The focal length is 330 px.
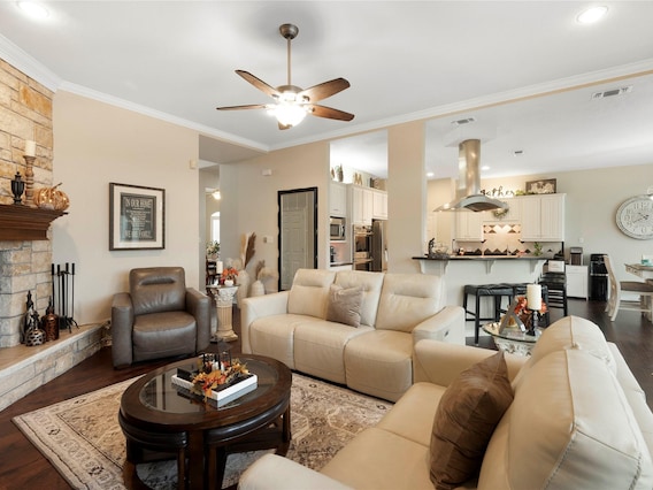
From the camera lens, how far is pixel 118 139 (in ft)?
13.2

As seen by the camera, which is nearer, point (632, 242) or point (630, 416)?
point (630, 416)

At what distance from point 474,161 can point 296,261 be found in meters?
3.19

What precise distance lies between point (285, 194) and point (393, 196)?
1981mm

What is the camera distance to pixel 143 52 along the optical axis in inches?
118

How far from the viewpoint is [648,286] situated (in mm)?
4966

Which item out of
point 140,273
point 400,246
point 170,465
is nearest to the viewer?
point 170,465

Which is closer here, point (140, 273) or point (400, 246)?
point (140, 273)

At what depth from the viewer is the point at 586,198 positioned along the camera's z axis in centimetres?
720

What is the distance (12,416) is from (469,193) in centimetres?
543

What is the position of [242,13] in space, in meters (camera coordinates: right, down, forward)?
(-0.62, -1.70, 2.46)

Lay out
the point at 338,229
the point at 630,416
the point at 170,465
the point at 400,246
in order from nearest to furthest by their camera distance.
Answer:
the point at 630,416 < the point at 170,465 < the point at 400,246 < the point at 338,229

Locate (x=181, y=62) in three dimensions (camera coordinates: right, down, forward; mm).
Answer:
(-1364, -1711, 3156)

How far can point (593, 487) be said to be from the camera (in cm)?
61

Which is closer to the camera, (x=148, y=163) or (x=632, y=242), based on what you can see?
(x=148, y=163)

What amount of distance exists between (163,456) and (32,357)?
1.80m

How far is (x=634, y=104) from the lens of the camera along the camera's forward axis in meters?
3.86

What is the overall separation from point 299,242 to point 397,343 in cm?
320

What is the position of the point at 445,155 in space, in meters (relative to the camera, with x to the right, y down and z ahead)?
(2.22, -1.66, 6.20)

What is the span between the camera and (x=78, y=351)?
132 inches

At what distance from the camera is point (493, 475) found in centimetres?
84

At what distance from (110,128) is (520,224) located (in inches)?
317

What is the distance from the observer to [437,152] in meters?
5.95
